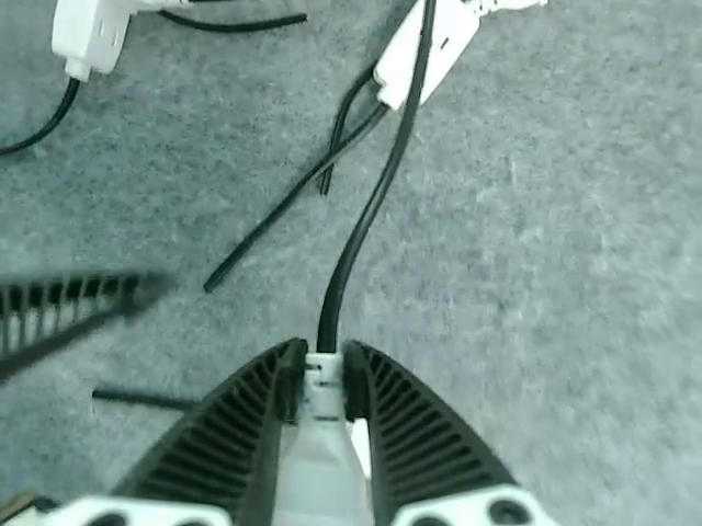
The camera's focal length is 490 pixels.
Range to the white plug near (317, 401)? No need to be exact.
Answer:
approximately 12 centimetres
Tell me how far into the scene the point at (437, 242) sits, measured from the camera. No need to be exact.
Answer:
approximately 25 centimetres
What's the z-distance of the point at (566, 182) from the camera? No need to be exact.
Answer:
approximately 24 centimetres
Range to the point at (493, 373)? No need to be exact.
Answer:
approximately 24 centimetres
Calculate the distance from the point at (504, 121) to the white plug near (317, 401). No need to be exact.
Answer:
approximately 18 centimetres
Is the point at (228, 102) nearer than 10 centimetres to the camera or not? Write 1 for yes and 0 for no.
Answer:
0
